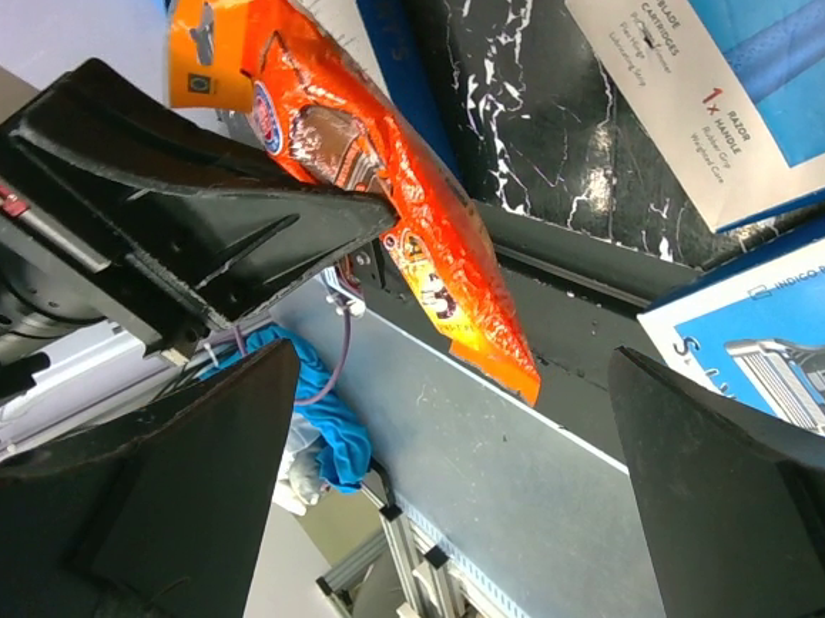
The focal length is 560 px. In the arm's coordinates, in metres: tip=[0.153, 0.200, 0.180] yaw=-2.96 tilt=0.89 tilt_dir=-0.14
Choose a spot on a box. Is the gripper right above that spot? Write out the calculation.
Box: at (753, 54)
Going straight down, the gripper lands at: (707, 202)
Error right in the image ≈ 0.003 m
Error up in the image ≈ 0.057 m
Image right, in the arm's axes = (cos(yaw), sin(yaw)) = (cos(-2.96), sin(-2.96)) = (-0.984, -0.181)
Image up, in the arm's axes = (-sin(yaw), cos(yaw)) = (0.181, -0.984)
Move = error right × image right + error up × image up = 0.003 × (-0.984, -0.181) + 0.057 × (0.181, -0.984) = (0.007, -0.057) m
New position = tip + move = (0.153, 0.200) + (0.007, -0.057) = (0.160, 0.143) m
Length of the move = √(0.007² + (-0.057)²) = 0.057 m
Lined up (within 0.02 m)? 0.057 ≥ 0.02, so no
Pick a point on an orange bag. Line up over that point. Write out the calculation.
Orange bag: at (250, 51)
Going straight down, the gripper lands at: (707, 202)
Error right in the image ≈ -0.103 m
Error up in the image ≈ 0.060 m
Image right, in the arm's axes = (cos(yaw), sin(yaw)) = (cos(-2.96), sin(-2.96)) = (-0.984, -0.181)
Image up, in the arm's axes = (-sin(yaw), cos(yaw)) = (0.181, -0.984)
Move = error right × image right + error up × image up = -0.103 × (-0.984, -0.181) + 0.060 × (0.181, -0.984) = (0.112, -0.040) m
New position = tip + move = (0.153, 0.200) + (0.112, -0.040) = (0.265, 0.160) m
Length of the move = √(0.112² + (-0.040)²) = 0.119 m
Already lined up (within 0.02 m)? 0.119 ≥ 0.02, so no
